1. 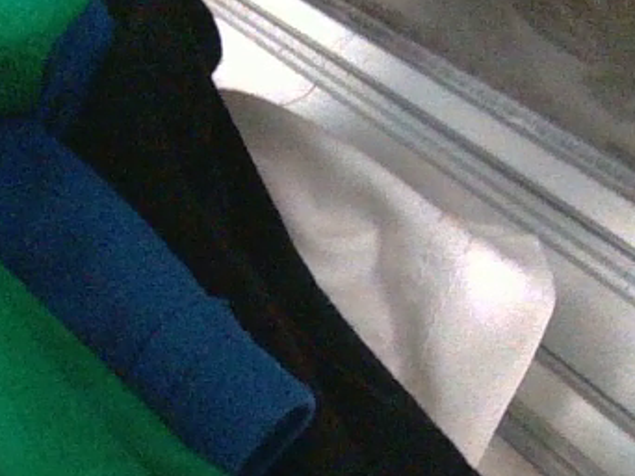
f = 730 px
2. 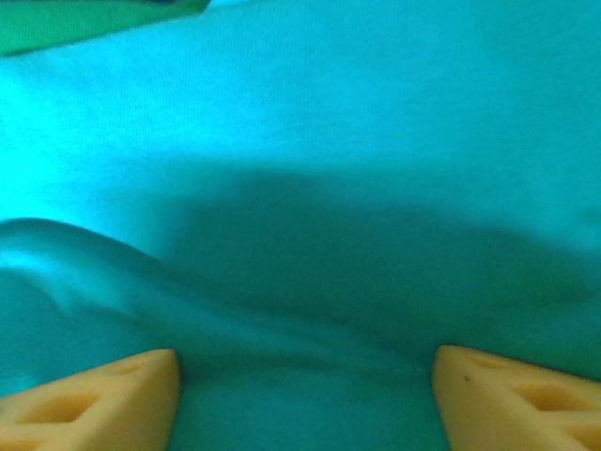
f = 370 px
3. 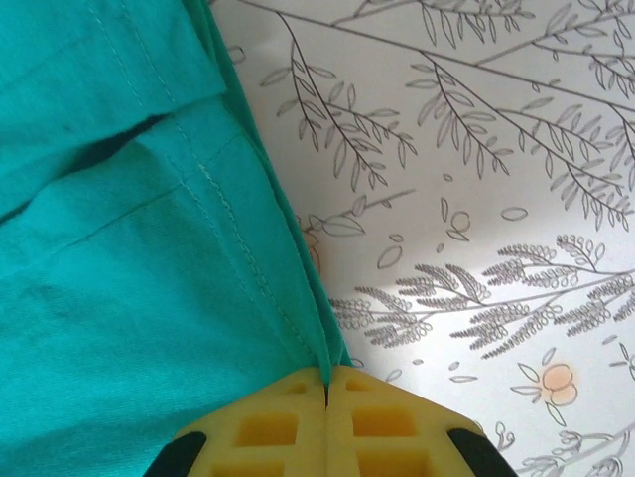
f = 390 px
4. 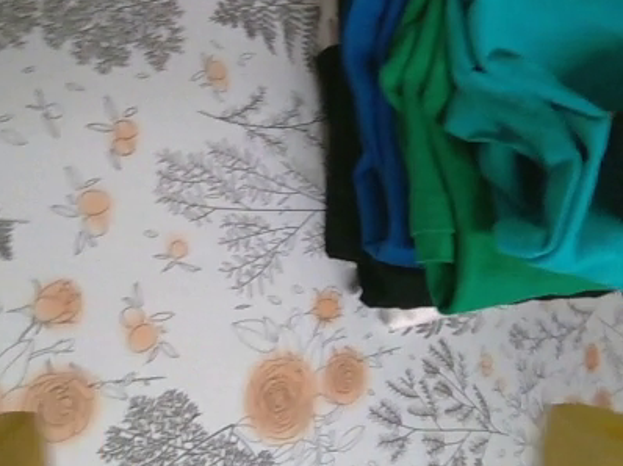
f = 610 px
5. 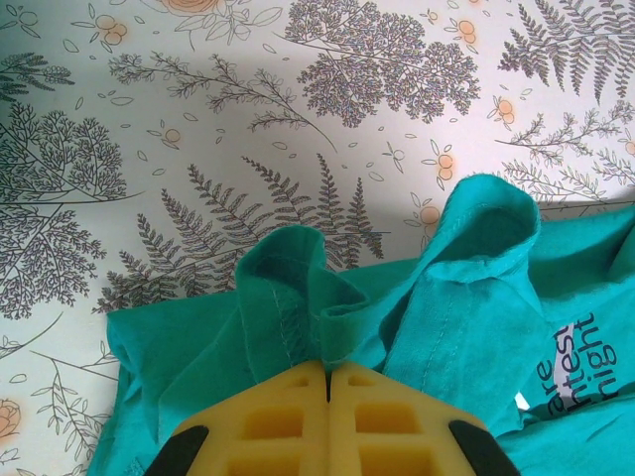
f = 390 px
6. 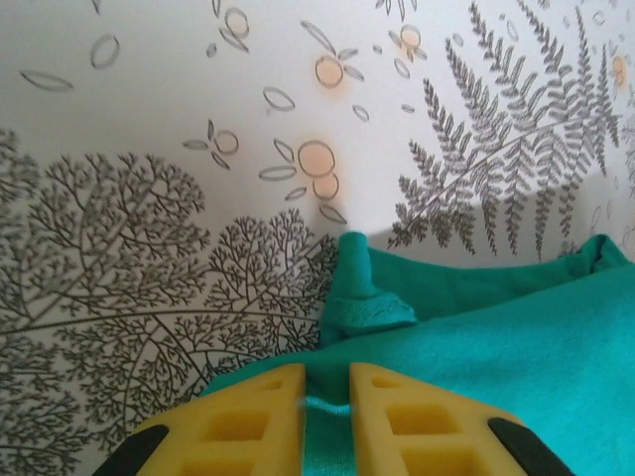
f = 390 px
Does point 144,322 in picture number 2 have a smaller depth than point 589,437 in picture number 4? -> No
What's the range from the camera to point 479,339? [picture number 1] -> 128 millimetres
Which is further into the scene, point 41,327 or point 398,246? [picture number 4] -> Point 398,246
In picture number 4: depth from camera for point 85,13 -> 264 millimetres
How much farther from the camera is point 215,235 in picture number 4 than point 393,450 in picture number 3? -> 230 millimetres
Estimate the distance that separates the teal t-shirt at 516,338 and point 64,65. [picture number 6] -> 131 millimetres
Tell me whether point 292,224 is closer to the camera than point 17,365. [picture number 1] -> No
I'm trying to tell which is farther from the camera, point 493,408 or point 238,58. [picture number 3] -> Point 493,408
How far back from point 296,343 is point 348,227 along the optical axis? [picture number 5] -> 127 millimetres
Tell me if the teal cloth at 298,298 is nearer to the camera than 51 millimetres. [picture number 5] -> No
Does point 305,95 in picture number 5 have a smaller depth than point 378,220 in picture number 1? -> No
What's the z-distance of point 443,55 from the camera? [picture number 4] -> 286 millimetres
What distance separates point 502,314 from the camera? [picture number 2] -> 86 millimetres
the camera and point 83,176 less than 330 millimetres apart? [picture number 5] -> Yes
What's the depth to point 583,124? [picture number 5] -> 271 millimetres
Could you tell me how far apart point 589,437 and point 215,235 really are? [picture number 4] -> 223 millimetres
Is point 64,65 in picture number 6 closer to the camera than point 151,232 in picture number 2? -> Yes
